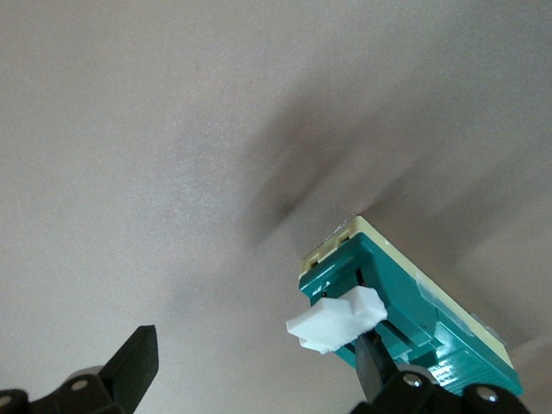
* **the point at (294,230) camera depth:** 18.0 cm
* **the point at (40,384) to the white lever at (337,319) depth separation:** 17.0 cm
* **closer to viewer the point at (404,43) vs the point at (44,304):** the point at (404,43)
* **depth at the point at (327,230):** 17.7 cm
* **the point at (228,233) vs the point at (280,98) nearer:** the point at (280,98)
